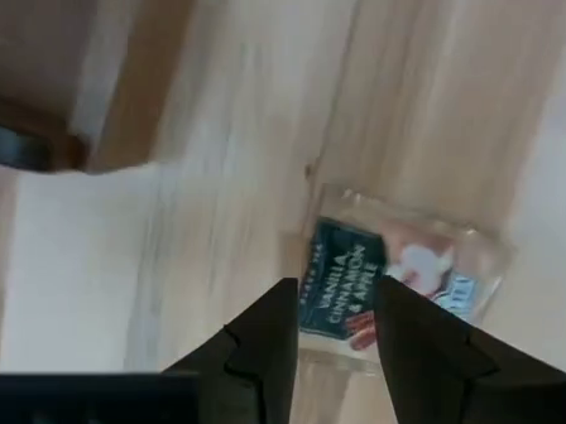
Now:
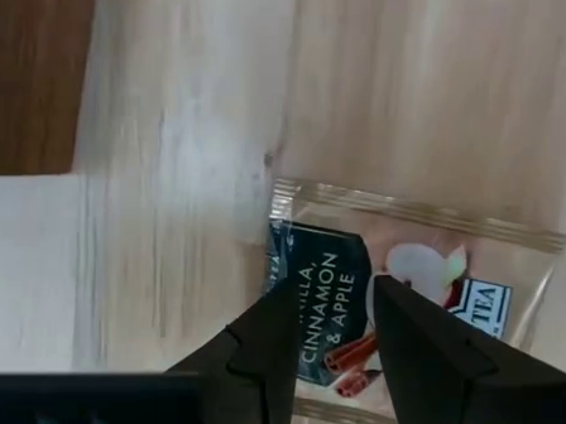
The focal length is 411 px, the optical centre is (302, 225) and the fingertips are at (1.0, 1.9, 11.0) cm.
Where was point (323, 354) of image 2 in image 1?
[345, 319]
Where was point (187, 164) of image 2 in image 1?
[245, 167]
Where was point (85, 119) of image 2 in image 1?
[166, 118]
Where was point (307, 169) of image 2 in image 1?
[338, 179]
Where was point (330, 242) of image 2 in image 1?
[360, 239]
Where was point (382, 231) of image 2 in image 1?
[397, 234]
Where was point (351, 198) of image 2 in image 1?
[378, 207]
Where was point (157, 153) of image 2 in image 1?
[222, 156]
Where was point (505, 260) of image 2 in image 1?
[477, 261]
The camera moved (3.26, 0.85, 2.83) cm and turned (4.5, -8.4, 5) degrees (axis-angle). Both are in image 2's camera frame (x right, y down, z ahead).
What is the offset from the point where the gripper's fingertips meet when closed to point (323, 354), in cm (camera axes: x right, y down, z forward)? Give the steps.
Match in image 1: (345, 319)
Lens distortion: small
Without the rotation = (345, 319) rotated by (-4.5, 8.4, -5) degrees = (419, 350)
Shift in x = 419 − 323 = 96 px
Pixels from centre = 419 − 302 = 117 px
Depth = (focal length × move right − pixels from centre × move ahead) ÷ shift = (411 × 3.26 − 117 × 2.83) ÷ 96 = (1339.86 − 331.11) ÷ 96 = 1008.75 ÷ 96 = 10.5 cm
Right of the camera = (x − centre x) × depth ÷ focal length = (323 − 302) × 10.5 ÷ 411 = 0.5 cm
Down from the camera = (y − centre y) × depth ÷ focal length = (354 − 225) × 10.5 ÷ 411 = 3.3 cm
Offset = (right, down, depth) − fingertips = (0.5, 3.3, 10.5) − (1.0, 1.9, 11.0) = (-0.5, 1.4, -0.5) cm
Between the fingers? maybe
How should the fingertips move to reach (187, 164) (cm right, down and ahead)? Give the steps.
Match in image 1: (245, 167)
Lens distortion: small
Without the rotation = (245, 167) rotated by (-4.5, 8.4, -5) degrees = (302, 203)
Shift in x = 302 − 187 = 115 px
Pixels from centre = 302 − 302 = 0 px
Depth = (focal length × move right − pixels from centre × move ahead) ÷ shift = (411 × 3.26 − 0 × 2.83) ÷ 115 = (1339.86 − 0) ÷ 115 = 1339.86 ÷ 115 = 11.7 cm
Right of the camera = (x − centre x) × depth ÷ focal length = (187 − 302) × 11.7 ÷ 411 = -3.3 cm
Down from the camera = (y − centre y) × depth ÷ focal length = (164 − 225) × 11.7 ÷ 411 = -1.7 cm
Offset = (right, down, depth) − fingertips = (-3.3, -1.7, 11.7) − (1.0, 1.9, 11.0) = (-4.3, -3.6, 0.7) cm
Between the fingers? no
